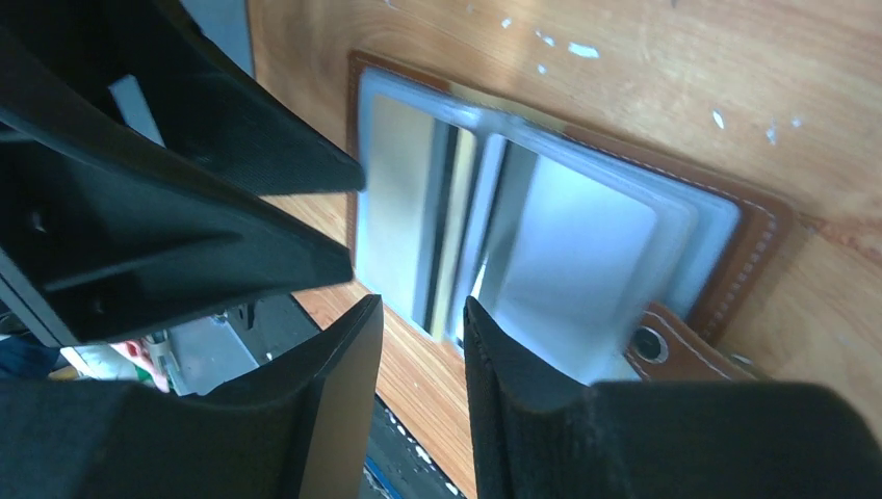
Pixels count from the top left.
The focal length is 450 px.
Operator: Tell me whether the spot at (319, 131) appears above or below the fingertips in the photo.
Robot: above
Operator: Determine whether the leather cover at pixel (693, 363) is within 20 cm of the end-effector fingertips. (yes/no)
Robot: yes
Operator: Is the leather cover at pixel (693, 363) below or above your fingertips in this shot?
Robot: below
